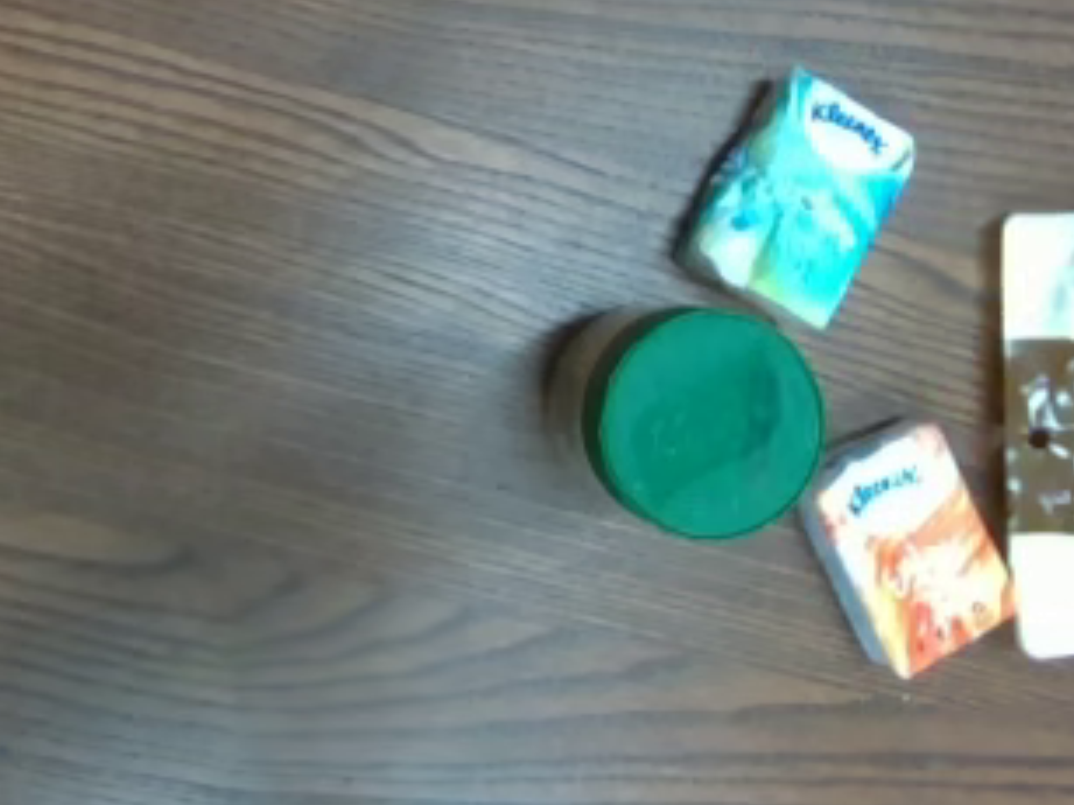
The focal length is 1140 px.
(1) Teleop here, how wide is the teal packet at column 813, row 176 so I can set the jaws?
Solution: 0.056 meters
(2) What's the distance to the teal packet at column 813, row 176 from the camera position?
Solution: 0.374 meters
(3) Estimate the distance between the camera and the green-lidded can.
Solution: 0.315 meters
